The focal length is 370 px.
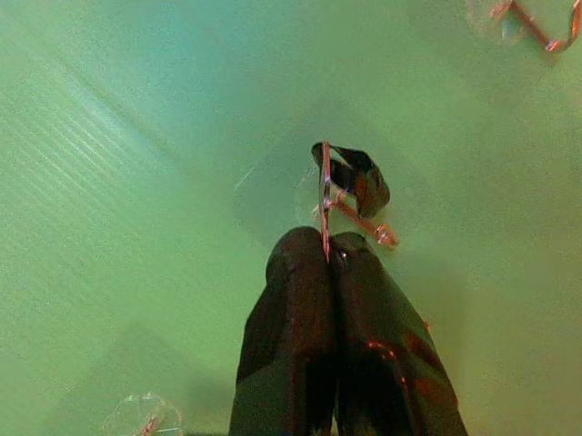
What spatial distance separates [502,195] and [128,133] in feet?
0.476

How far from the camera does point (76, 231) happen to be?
13.7 centimetres

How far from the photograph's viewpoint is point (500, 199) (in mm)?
145

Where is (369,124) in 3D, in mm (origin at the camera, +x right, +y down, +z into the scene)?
(29, -35, 142)

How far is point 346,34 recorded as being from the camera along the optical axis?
0.464 ft

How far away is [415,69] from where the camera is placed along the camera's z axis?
14.3cm

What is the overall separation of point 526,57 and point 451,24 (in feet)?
0.104

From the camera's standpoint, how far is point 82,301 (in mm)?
137

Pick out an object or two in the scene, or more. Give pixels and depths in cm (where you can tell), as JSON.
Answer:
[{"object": "small dark tag", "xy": [359, 177], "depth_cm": 11.1}, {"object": "thin key ring", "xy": [326, 204]}]

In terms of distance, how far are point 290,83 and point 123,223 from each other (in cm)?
8.2

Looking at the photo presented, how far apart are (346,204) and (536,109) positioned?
86mm

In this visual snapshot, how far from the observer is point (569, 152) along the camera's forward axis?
14.6 cm

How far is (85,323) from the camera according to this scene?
137 millimetres

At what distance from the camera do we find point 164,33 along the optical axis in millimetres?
136

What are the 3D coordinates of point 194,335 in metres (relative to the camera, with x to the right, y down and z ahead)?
(-0.038, 0.045, 0.140)
